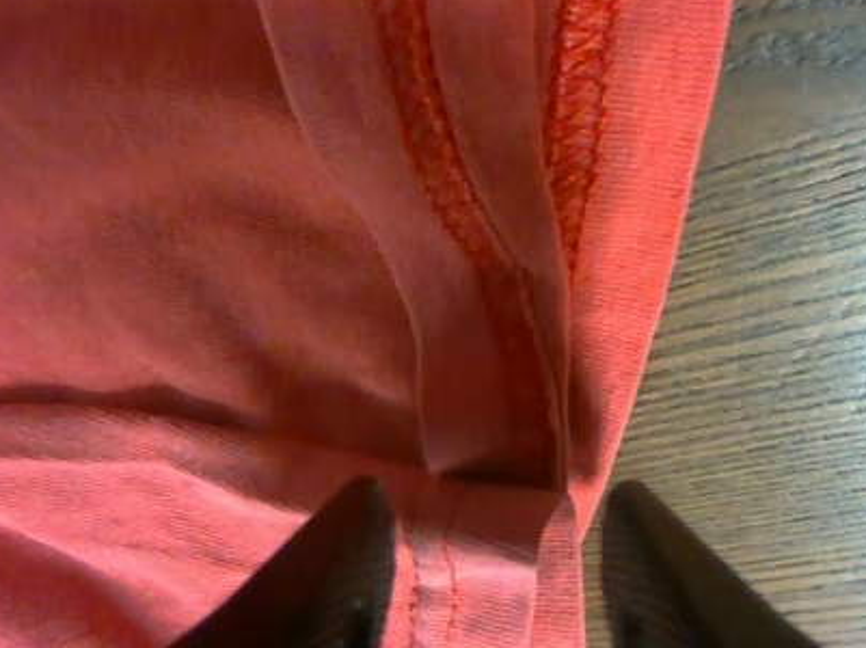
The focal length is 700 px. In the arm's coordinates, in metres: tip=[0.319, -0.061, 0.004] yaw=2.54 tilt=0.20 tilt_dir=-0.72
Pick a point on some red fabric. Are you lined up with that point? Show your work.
Red fabric: at (255, 122)
Where the gripper would land: (499, 483)
Offset right in the picture ≈ -0.035 m
Offset up in the picture ≈ 0.049 m
Picture right, in the arm's axes = (cos(yaw), sin(yaw)) = (cos(2.54), sin(2.54)) = (-0.824, 0.566)
Picture up, in the arm's axes = (-sin(yaw), cos(yaw)) = (-0.566, -0.824)
Move = offset right × picture right + offset up × picture up = -0.035 × (-0.824, 0.566) + 0.049 × (-0.566, -0.824) = (0.001, -0.060) m
Target = tip + move = (0.319, -0.061) + (0.001, -0.060) = (0.320, -0.121) m
Length of the move = √(0.001² + (-0.060)²) = 0.060 m
Lined up (within 0.02 m)? 0.060 ≥ 0.02, so no
